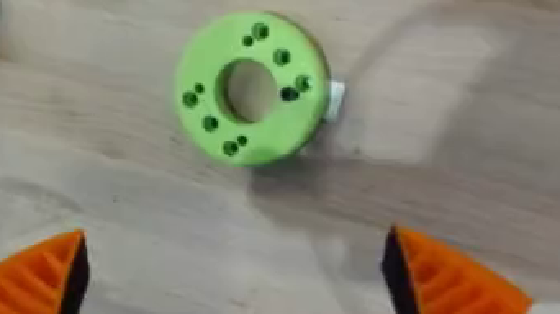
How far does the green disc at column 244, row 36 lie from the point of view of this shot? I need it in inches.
13.4

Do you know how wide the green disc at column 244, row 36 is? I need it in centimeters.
9.0

